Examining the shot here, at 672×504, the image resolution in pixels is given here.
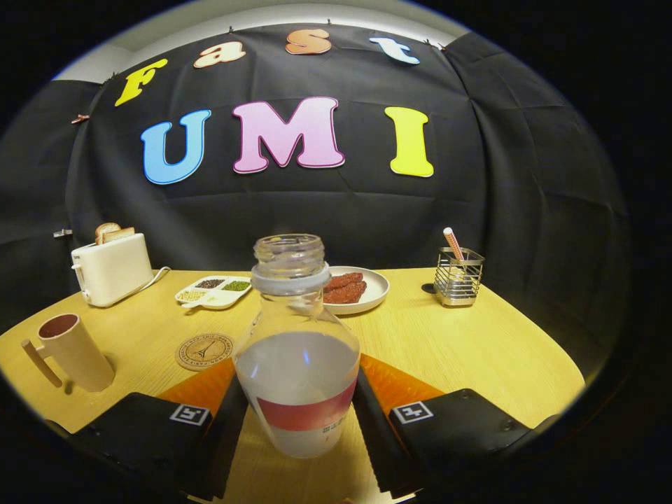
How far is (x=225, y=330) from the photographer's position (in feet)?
0.89

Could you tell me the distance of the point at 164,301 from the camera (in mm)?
369

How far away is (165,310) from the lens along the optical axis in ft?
1.08

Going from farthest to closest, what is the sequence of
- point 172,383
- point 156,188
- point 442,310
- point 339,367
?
point 156,188 > point 442,310 > point 172,383 > point 339,367

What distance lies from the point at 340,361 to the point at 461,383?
0.20 meters

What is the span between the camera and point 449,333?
28.9 centimetres

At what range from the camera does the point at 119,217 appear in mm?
589

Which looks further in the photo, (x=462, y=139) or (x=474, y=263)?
(x=462, y=139)

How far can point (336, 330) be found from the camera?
0.331 ft

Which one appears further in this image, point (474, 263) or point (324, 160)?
point (324, 160)

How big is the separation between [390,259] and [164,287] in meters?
0.66

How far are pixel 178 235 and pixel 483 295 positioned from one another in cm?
88.5

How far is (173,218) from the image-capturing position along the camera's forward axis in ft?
2.04

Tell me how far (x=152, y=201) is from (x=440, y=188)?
3.239 ft

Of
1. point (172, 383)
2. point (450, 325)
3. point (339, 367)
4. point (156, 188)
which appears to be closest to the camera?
point (339, 367)

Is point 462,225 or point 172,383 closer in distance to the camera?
point 172,383

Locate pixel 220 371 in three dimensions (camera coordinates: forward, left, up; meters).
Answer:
(0.100, 0.063, -0.078)

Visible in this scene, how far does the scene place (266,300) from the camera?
0.09m

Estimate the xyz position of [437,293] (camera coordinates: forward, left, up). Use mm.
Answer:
(408, -198, -89)

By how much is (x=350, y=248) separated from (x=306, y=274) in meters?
0.60

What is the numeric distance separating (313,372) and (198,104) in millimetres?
930

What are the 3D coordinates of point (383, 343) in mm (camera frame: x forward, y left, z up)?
(281, -67, -138)

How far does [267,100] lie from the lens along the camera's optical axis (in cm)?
56.8
